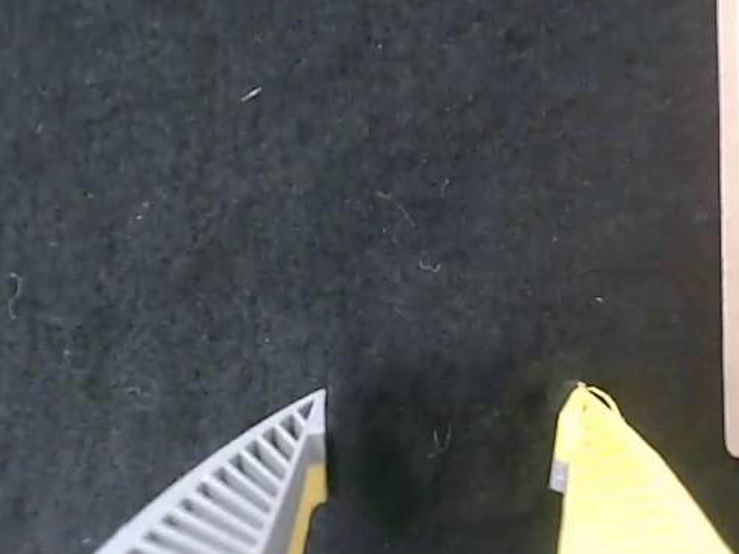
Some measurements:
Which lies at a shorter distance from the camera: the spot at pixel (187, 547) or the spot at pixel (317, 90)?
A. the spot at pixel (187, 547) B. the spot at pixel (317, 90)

A

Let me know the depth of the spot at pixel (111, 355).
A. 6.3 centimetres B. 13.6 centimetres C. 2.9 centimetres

B

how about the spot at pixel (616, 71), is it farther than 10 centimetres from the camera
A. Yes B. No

A

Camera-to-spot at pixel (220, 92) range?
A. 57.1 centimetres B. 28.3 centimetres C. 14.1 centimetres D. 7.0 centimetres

C

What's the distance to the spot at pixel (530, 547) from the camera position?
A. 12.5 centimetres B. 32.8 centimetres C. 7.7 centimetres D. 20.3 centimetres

A

